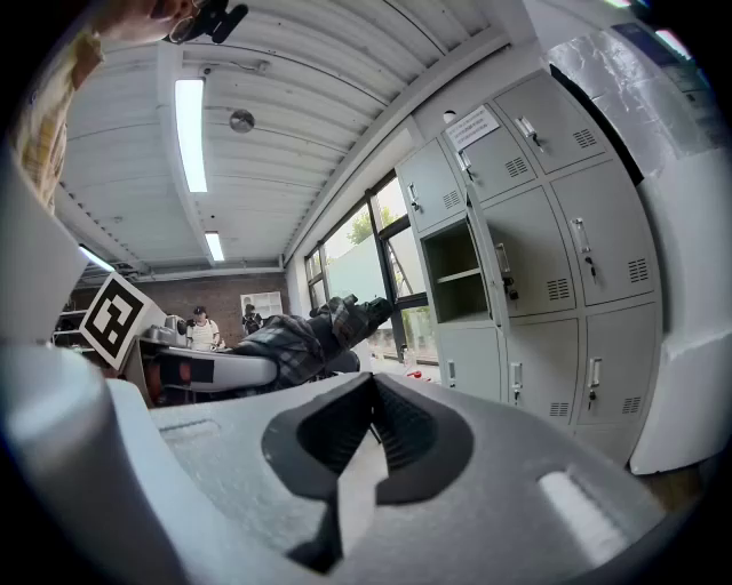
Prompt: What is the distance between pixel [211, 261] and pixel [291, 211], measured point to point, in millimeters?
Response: 2628 millimeters

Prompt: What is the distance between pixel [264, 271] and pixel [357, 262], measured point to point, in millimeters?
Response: 3152 millimeters

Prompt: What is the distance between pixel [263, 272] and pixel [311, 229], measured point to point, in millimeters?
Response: 2263 millimeters

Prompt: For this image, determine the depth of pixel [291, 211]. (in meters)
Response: 2.797 meters

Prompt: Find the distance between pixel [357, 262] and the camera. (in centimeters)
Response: 261.9 centimeters

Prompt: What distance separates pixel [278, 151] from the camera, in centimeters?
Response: 154.3 centimeters

